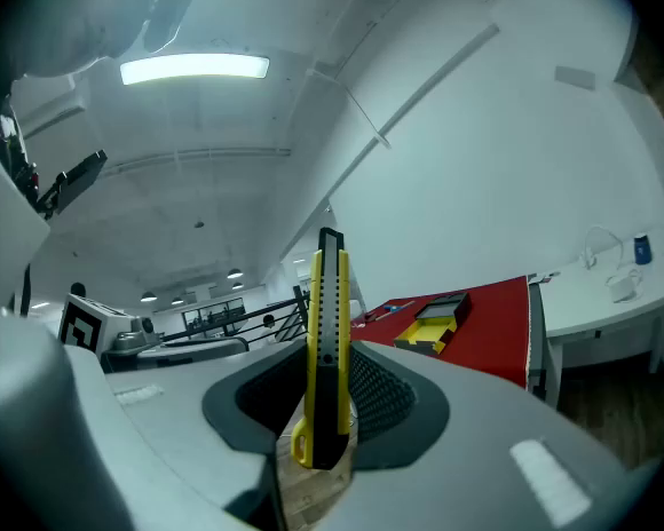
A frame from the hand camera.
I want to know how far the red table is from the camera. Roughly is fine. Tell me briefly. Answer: Around 500 mm.
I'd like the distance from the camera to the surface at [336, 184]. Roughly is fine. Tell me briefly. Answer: Maybe 1933 mm.
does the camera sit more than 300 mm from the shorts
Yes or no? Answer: I can't spot any shorts.
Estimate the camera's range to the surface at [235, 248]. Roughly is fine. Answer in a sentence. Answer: That's 5405 mm.
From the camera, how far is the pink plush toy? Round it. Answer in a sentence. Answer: I don't see any pink plush toy in this image.
